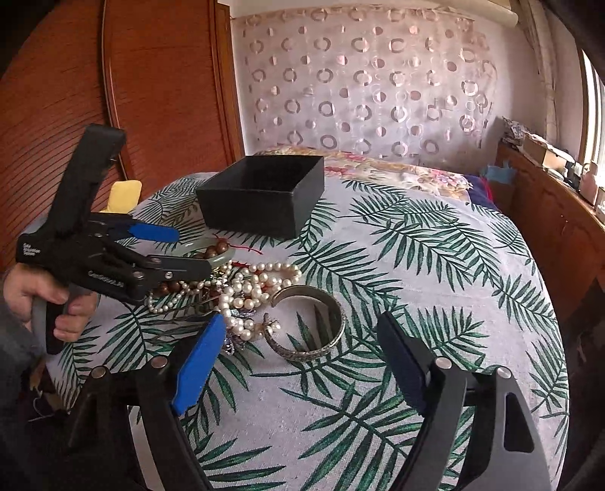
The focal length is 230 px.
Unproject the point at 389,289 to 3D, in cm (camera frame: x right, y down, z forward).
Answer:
(7.6, 3.0, 19.0)

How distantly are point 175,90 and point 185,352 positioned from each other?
123.6 cm

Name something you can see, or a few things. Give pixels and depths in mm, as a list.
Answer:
- leaf-print cloth [416, 264]: 209 mm
- silver cuff [314, 321]: 173 mm
- floral cushion [397, 170]: 1168 mm
- wooden wardrobe [151, 94]: 683 mm

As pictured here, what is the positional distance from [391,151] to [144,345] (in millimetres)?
2152

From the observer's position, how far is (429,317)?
0.534ft

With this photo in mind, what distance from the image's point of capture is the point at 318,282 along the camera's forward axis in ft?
0.67

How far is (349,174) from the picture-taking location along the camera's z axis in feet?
3.75

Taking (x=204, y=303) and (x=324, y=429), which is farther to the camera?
(x=204, y=303)

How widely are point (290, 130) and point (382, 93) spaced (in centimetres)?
93.2

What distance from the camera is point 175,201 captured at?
37.3 cm

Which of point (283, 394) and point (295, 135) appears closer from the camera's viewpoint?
point (283, 394)

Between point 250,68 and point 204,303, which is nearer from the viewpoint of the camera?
point 204,303

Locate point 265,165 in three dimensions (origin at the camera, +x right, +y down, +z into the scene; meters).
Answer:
(-0.054, -0.135, 0.332)

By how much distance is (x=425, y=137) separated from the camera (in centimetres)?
160.6

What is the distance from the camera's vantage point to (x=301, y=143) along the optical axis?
2061 mm

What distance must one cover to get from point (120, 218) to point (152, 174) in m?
0.89

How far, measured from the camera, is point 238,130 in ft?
6.77

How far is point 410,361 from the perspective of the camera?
0.07 metres
